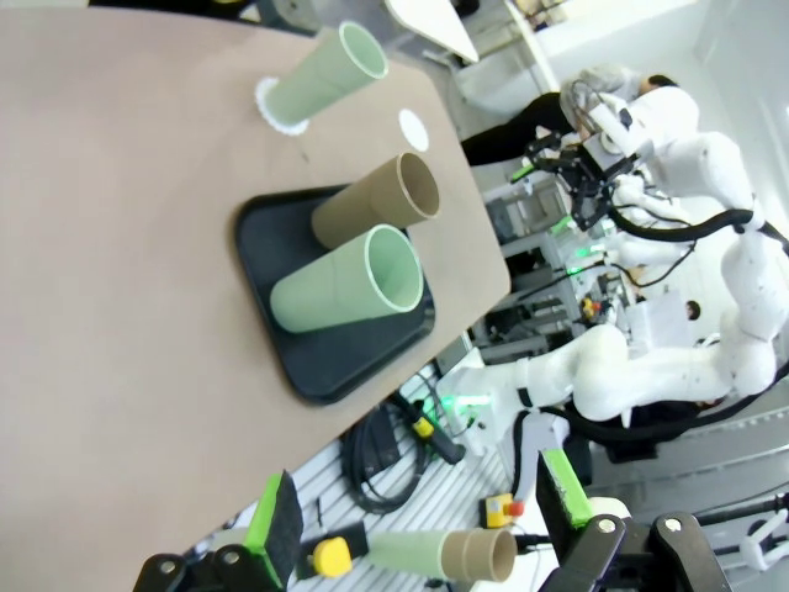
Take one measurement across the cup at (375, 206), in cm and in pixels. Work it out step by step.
Real size ≈ 17.0 cm
Edge pixels: (316, 236), (433, 177)
Apparent size = √((433 − 316)² + (236 − 177)²) = 131 px
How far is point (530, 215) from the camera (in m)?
2.962
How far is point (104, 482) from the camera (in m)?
0.303
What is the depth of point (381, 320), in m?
0.653
